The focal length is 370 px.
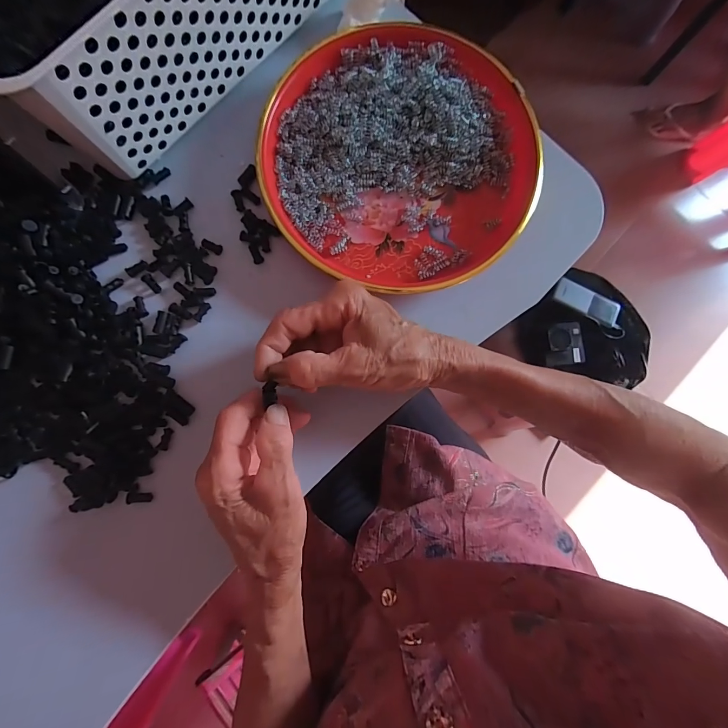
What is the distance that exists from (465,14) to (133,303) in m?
1.612

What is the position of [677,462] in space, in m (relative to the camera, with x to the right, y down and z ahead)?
(0.206, 0.065, 0.242)

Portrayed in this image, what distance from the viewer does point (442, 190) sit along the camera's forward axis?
311 millimetres

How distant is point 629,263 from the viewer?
1.330 m

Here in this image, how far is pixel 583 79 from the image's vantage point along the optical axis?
4.358ft

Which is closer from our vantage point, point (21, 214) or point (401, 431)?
point (21, 214)

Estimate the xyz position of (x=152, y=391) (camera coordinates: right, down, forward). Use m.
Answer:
(-0.164, 0.022, 0.285)

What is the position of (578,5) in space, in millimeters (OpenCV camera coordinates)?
(707, -1179, 1209)

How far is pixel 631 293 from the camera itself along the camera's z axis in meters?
1.368

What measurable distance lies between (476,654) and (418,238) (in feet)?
0.960

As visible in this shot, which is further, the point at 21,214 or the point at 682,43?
the point at 682,43

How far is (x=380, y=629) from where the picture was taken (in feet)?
1.014

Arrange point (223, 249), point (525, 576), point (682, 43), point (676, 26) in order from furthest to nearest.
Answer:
point (676, 26), point (682, 43), point (223, 249), point (525, 576)

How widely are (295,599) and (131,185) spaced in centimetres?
34.4

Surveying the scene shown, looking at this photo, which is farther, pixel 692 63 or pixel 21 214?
pixel 692 63

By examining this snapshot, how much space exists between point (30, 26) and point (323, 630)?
52.6 centimetres

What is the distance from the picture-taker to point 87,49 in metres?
0.206

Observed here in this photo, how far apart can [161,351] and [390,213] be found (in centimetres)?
21.6

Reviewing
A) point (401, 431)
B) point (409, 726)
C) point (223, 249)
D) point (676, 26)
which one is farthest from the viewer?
point (676, 26)

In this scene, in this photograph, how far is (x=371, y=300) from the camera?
0.776 feet

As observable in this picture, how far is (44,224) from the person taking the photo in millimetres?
278

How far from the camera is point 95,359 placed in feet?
0.917

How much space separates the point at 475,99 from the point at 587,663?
0.389 metres
